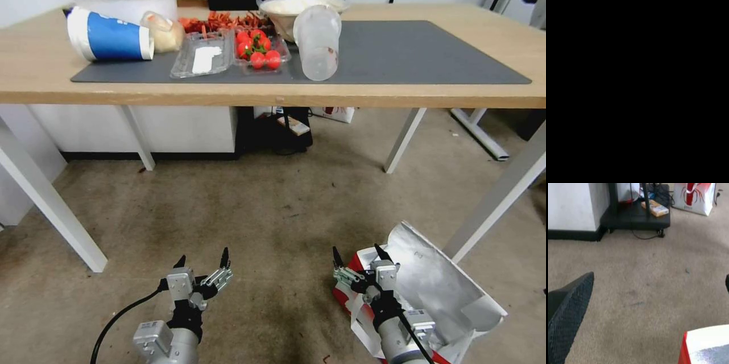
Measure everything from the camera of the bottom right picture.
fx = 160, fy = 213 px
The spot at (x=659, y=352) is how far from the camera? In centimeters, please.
48.1 cm

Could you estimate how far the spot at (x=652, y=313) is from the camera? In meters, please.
0.583 m

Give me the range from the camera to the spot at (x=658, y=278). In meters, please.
0.706 m

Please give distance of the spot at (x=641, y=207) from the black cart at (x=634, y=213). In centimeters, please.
7.7 cm

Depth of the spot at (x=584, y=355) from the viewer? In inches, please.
19.1 in

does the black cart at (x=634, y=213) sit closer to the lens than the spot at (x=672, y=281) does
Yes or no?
no

